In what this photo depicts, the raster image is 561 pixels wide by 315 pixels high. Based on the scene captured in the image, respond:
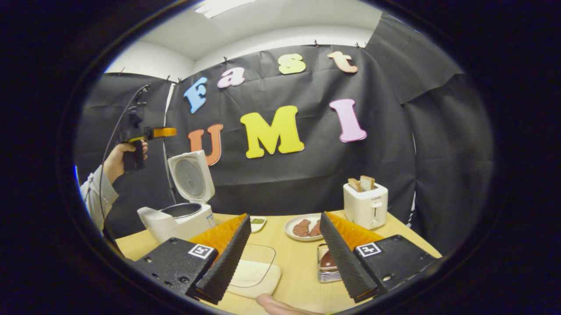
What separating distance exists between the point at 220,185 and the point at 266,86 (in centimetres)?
80.5

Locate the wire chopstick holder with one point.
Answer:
[324,273]

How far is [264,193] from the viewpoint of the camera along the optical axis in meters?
0.82

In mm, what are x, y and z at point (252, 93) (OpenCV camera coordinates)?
(-191, -503, 826)

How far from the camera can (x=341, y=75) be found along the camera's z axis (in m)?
0.74

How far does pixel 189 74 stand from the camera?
93.0cm

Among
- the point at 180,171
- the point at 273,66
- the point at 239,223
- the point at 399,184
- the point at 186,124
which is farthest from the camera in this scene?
the point at 186,124

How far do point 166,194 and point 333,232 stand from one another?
1.24 meters

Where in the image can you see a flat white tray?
(252, 273)

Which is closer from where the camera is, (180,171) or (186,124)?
(180,171)

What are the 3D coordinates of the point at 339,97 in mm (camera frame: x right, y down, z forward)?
(363, -447, 749)

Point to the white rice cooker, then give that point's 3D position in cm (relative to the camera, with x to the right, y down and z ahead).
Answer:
(177, 220), at (-32.2, 21.2, 30.9)

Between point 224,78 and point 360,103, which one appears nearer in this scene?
point 360,103

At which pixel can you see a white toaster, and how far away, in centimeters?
(364, 203), 36.6 centimeters

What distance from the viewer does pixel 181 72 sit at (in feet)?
3.11

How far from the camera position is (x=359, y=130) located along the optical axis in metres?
0.73

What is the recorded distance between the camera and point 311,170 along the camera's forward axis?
782mm

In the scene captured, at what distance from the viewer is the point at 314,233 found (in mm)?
433

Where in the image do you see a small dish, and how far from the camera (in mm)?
(257, 222), 588 mm

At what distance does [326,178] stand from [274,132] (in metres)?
0.43

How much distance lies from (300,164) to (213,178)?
0.58m

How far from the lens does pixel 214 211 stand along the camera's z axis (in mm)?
860
